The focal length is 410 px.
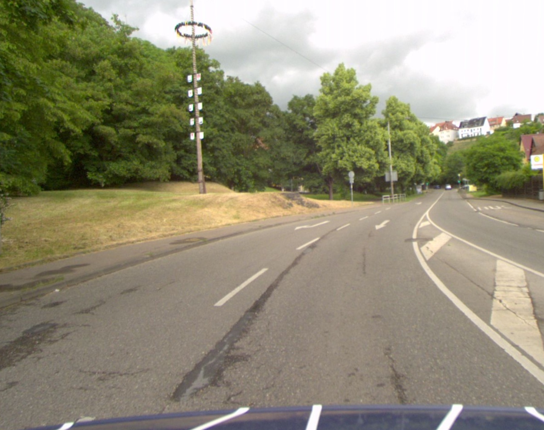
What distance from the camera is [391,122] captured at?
5837 cm

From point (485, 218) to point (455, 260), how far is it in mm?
13696

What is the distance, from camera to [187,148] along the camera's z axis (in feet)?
174

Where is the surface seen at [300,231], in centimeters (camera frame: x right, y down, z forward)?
(133, 70, 1776)

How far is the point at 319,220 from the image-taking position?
24.0m

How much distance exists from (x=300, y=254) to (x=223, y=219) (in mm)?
10931

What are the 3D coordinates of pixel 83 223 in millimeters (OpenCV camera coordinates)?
(-7114, 303, 16955)

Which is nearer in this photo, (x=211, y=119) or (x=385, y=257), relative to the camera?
(x=385, y=257)

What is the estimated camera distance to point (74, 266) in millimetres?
10462

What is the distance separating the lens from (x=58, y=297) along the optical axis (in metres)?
7.74

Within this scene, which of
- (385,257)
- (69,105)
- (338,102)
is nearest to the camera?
(385,257)

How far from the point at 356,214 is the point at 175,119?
20058 mm

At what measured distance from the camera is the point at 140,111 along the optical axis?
39036 millimetres

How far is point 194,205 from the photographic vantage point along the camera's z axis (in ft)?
83.3

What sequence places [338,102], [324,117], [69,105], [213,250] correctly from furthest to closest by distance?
[324,117] > [338,102] > [69,105] > [213,250]

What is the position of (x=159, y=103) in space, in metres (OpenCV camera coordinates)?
(-9.95, -10.16, 38.87)

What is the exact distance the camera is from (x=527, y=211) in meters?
23.4

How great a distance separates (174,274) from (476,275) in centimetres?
630

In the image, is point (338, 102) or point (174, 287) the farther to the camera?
point (338, 102)

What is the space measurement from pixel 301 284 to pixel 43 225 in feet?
41.1

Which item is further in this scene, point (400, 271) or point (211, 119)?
point (211, 119)

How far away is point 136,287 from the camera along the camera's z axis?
835 cm

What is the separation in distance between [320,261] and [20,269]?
684 centimetres
